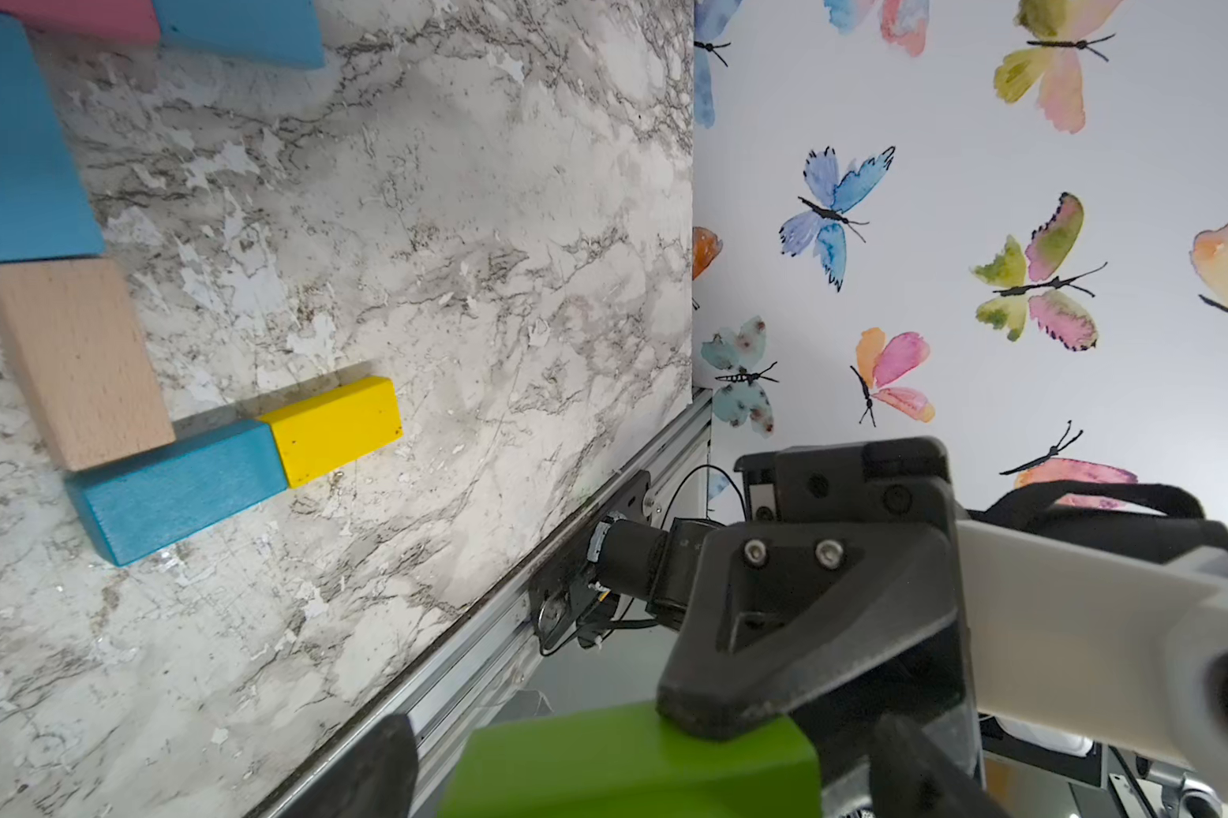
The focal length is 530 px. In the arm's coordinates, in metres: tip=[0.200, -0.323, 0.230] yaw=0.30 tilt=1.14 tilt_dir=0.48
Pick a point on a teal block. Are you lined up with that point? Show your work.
Teal block: at (180, 491)
Where the gripper would land if lowered straight down: (640, 735)
Offset right in the picture ≈ 0.024 m (measured in the arm's xy plane; from this camera angle, the point appears left of the landing spot)
Offset up in the picture ≈ -0.001 m
Picture right, in the arm's axes = (cos(yaw), sin(yaw)) = (cos(0.30), sin(0.30)) = (0.955, 0.296)
Picture up, in the arm's axes = (-sin(yaw), cos(yaw)) = (-0.296, 0.955)
Move = offset right × picture right + offset up × picture up = 0.024 × (0.955, 0.296) + (-0.001) × (-0.296, 0.955) = (0.023, 0.006) m
Target = tip + move = (0.200, -0.323) + (0.023, 0.006) = (0.223, -0.317) m
Length of the move = √(0.023² + 0.006²) = 0.024 m
Lined up (within 0.02 m)? 0.024 ≥ 0.02, so no
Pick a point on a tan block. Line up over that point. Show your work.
Tan block: at (80, 364)
Where the gripper would land if lowered straight down: (640, 735)
Offset right in the picture ≈ 0.007 m (measured in the arm's xy plane; from this camera angle, the point appears left of the landing spot)
Offset up in the picture ≈ 0.047 m
Picture right, in the arm's axes = (cos(yaw), sin(yaw)) = (cos(0.30), sin(0.30)) = (0.955, 0.296)
Picture up, in the arm's axes = (-sin(yaw), cos(yaw)) = (-0.296, 0.955)
Move = offset right × picture right + offset up × picture up = 0.007 × (0.955, 0.296) + 0.047 × (-0.296, 0.955) = (-0.007, 0.047) m
Target = tip + move = (0.200, -0.323) + (-0.007, 0.047) = (0.193, -0.276) m
Length of the move = √((-0.007)² + 0.047²) = 0.048 m
Already lined up (within 0.02 m)? 0.048 ≥ 0.02, so no
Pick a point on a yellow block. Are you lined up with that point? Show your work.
Yellow block: at (331, 428)
Where the gripper would land if lowered straight down: (640, 735)
Offset right in the picture ≈ 0.084 m (measured in the arm's xy plane; from this camera angle, the point appears left of the landing spot)
Offset up in the picture ≈ 0.005 m
Picture right, in the arm's axes = (cos(yaw), sin(yaw)) = (cos(0.30), sin(0.30)) = (0.955, 0.296)
Picture up, in the arm's axes = (-sin(yaw), cos(yaw)) = (-0.296, 0.955)
Move = offset right × picture right + offset up × picture up = 0.084 × (0.955, 0.296) + 0.005 × (-0.296, 0.955) = (0.079, 0.030) m
Target = tip + move = (0.200, -0.323) + (0.079, 0.030) = (0.279, -0.293) m
Length of the move = √(0.079² + 0.030²) = 0.085 m
Lined up (within 0.02 m)? 0.085 ≥ 0.02, so no
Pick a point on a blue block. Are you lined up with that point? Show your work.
Blue block: at (236, 9)
Where the gripper would land if lowered straight down: (640, 735)
Offset right in the picture ≈ 0.074 m (measured in the arm's xy plane; from this camera angle, the point appears left of the landing spot)
Offset up in the picture ≈ 0.157 m
Picture right, in the arm's axes = (cos(yaw), sin(yaw)) = (cos(0.30), sin(0.30)) = (0.955, 0.296)
Picture up, in the arm's axes = (-sin(yaw), cos(yaw)) = (-0.296, 0.955)
Move = offset right × picture right + offset up × picture up = 0.074 × (0.955, 0.296) + 0.157 × (-0.296, 0.955) = (0.024, 0.172) m
Target = tip + move = (0.200, -0.323) + (0.024, 0.172) = (0.224, -0.151) m
Length of the move = √(0.024² + 0.172²) = 0.174 m
Lined up (within 0.02 m)? 0.174 ≥ 0.02, so no
